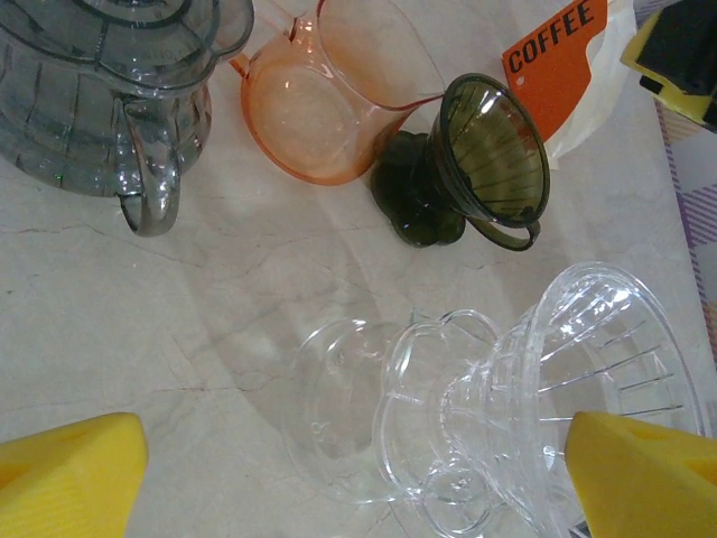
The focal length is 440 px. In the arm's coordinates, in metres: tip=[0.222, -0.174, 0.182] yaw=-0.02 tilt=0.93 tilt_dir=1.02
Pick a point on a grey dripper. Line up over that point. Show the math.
Grey dripper: pixel (101, 90)
Going straight down, the gripper lands at: (172, 421)
Error right in the picture ≈ -0.057 m
Error up in the picture ≈ 0.120 m
Picture right, in the arm's axes = (cos(yaw), sin(yaw)) = (cos(-0.02), sin(-0.02)) = (1.000, -0.020)
Picture up, in the arm's axes = (-sin(yaw), cos(yaw)) = (0.020, 1.000)
Move = error right * picture right + error up * picture up = -0.057 * (1.000, -0.020) + 0.120 * (0.020, 1.000) = (-0.055, 0.121) m
New position = tip + move = (0.222, -0.174) + (-0.055, 0.121) = (0.167, -0.053) m
Length of the move = sqrt((-0.055)^2 + 0.121^2) = 0.133 m
Already lined up (within 0.02 m)? 0.133 >= 0.02, so no
